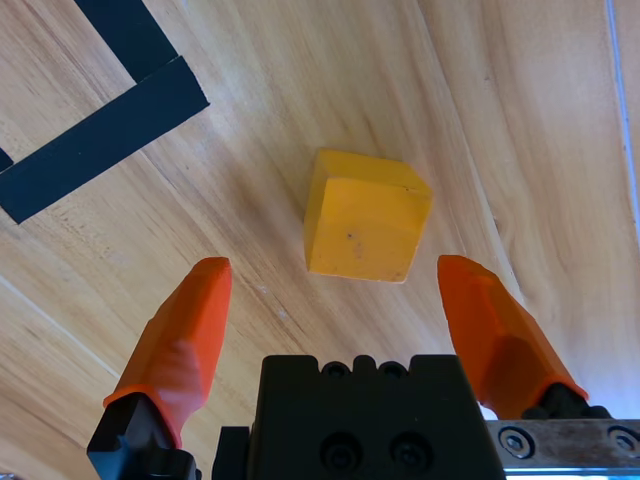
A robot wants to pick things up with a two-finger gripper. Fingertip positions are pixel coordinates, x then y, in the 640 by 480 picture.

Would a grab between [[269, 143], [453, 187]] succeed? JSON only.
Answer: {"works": true}

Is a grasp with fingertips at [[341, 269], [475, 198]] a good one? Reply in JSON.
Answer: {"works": false, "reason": "slips"}

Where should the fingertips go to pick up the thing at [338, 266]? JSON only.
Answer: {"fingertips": [[255, 188], [447, 220]]}

